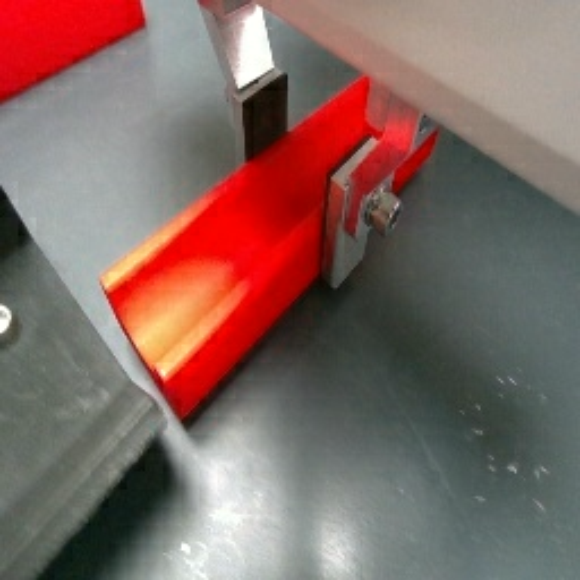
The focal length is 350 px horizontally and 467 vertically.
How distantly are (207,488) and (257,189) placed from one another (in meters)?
0.09

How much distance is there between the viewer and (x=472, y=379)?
13.0 cm

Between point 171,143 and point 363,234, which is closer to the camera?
point 363,234

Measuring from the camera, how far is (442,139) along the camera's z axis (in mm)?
193

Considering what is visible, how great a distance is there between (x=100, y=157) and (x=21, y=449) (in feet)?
0.37

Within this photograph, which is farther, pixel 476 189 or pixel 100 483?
pixel 476 189

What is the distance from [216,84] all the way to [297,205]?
0.338 feet

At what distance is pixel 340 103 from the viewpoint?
17.4cm

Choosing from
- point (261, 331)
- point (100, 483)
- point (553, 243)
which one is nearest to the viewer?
point (100, 483)

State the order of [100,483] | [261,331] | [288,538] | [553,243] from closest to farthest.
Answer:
[100,483] → [288,538] → [261,331] → [553,243]

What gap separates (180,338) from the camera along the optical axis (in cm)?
11.7

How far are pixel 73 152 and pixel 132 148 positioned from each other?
0.097ft

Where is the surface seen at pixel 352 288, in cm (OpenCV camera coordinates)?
(2.9, 0.0, 14.7)

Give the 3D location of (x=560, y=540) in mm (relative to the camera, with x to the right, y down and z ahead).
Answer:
(84, 57, 107)

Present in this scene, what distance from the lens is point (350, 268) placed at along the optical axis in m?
0.15

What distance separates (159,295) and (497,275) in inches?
5.46

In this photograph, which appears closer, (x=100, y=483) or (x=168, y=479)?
(x=100, y=483)

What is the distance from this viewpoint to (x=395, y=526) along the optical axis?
4.24 inches

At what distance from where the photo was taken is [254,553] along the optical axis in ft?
0.34

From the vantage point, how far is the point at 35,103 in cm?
19.8

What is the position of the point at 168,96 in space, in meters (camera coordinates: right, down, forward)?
(-0.067, -0.084, 0.204)

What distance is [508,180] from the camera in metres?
0.18

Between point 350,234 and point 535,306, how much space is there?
3.27 inches
